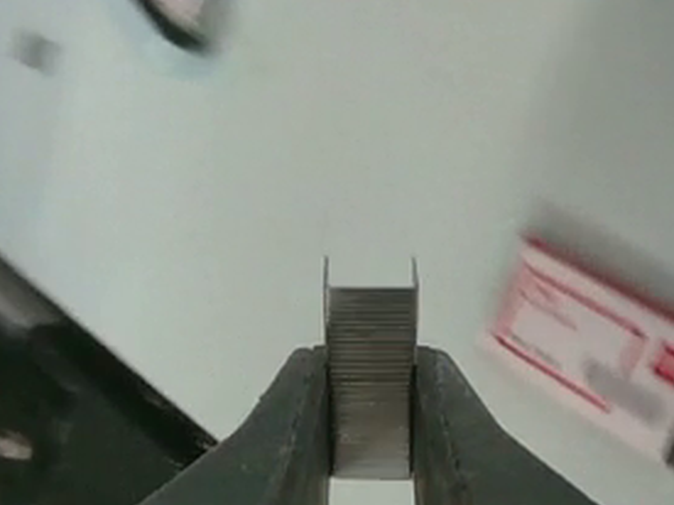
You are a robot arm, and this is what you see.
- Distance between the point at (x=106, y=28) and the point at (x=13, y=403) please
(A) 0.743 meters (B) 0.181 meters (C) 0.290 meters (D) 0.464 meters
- (B) 0.181 meters
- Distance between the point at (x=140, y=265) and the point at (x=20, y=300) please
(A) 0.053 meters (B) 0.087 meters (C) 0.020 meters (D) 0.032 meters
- (B) 0.087 meters
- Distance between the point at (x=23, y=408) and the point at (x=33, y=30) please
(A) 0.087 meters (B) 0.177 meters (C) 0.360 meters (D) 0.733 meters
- (B) 0.177 meters
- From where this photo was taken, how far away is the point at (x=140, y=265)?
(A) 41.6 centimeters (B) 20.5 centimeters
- (A) 41.6 centimeters
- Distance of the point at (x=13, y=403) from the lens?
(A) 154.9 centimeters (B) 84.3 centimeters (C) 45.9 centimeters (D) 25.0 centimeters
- (C) 45.9 centimeters
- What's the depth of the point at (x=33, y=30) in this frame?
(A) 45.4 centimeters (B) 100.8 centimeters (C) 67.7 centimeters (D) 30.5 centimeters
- (A) 45.4 centimeters
